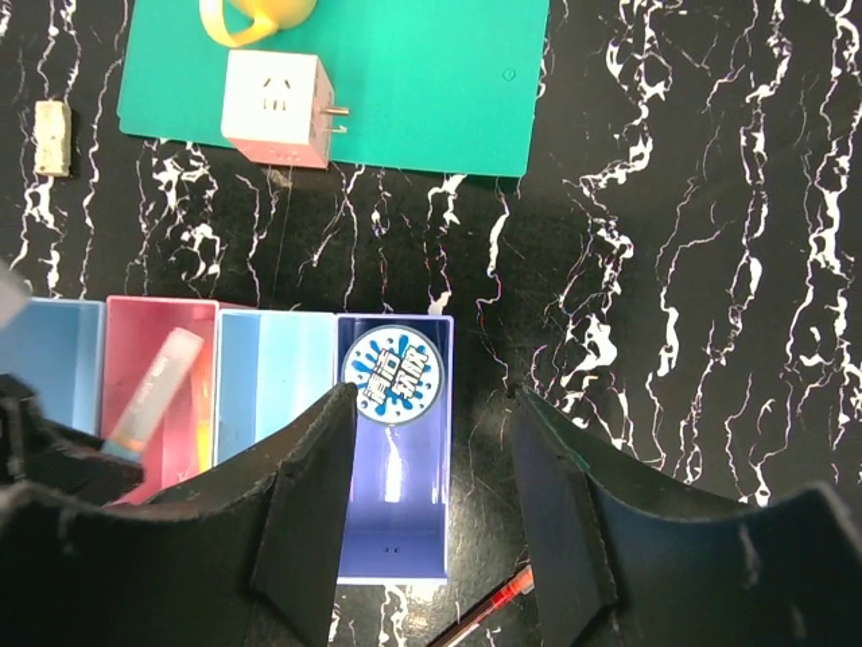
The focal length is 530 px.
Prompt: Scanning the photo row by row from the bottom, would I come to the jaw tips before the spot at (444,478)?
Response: No.

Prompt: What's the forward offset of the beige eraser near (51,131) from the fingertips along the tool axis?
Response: The beige eraser near (51,131): 29.2 cm.

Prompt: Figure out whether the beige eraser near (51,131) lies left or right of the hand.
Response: Left, as far as I can tell.

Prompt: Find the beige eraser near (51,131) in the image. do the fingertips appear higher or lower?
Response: The fingertips are lower in the image.

